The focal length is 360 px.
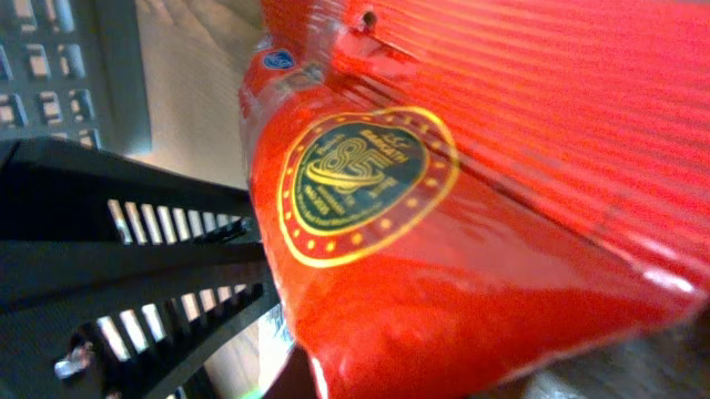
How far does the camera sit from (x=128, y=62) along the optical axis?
0.316 m

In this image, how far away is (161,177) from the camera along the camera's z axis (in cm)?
11.8

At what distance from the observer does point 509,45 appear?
0.069 metres

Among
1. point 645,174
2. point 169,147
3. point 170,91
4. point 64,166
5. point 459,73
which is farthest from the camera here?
point 169,147

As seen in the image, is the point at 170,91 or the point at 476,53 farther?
the point at 170,91

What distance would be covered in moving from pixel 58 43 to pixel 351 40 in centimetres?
29.4

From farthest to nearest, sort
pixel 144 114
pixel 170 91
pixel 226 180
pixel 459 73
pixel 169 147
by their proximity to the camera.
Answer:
pixel 144 114, pixel 169 147, pixel 170 91, pixel 226 180, pixel 459 73

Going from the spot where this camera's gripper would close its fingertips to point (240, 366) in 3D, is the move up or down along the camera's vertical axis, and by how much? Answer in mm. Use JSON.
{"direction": "down", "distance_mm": 101}

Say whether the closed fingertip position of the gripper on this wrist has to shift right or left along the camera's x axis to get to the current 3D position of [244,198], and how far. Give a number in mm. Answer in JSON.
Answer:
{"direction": "left", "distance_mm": 39}

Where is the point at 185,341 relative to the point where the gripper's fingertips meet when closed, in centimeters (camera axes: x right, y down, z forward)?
(-5.0, 0.9, 1.3)

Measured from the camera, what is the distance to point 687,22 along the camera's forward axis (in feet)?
0.161

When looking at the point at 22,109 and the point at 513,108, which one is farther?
the point at 22,109

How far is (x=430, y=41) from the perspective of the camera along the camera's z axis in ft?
0.270

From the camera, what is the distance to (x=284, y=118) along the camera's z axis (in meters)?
0.099

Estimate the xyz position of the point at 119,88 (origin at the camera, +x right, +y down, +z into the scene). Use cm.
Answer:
(-20.8, -9.9, 32.0)

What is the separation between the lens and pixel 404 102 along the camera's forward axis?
0.091 meters

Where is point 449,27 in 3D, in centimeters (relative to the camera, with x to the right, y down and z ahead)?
(2.1, -3.7, 7.8)

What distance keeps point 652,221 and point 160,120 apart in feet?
1.148

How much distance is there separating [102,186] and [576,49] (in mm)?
126

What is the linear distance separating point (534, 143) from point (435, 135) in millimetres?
22

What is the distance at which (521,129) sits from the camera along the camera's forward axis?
71 millimetres

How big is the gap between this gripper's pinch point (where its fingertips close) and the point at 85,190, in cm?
8.9

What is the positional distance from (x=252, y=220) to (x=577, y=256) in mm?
107

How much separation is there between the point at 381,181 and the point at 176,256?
5.7 cm

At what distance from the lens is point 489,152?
0.247 feet

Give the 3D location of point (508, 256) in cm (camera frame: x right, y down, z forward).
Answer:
(2.7, 1.0, 6.1)
